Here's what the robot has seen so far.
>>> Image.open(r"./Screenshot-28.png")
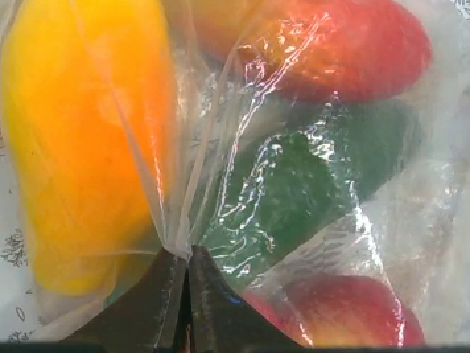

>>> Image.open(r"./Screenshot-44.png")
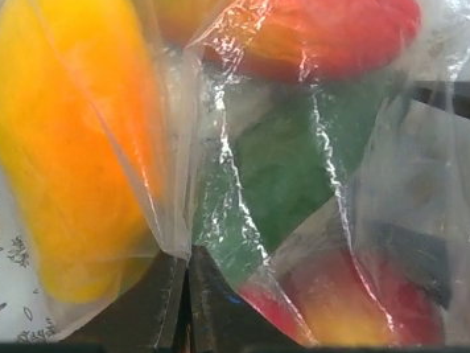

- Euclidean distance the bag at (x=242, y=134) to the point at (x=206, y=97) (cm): 2.0
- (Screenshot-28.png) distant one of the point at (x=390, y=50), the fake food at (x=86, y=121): point at (x=390, y=50)
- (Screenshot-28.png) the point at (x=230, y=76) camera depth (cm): 20.0
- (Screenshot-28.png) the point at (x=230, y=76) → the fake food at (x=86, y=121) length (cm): 6.4
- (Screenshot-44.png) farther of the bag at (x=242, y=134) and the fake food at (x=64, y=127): bag
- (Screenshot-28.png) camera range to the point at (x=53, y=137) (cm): 15.8
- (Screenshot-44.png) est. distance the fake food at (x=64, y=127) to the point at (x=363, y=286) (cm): 14.0
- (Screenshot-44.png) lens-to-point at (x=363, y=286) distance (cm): 22.4
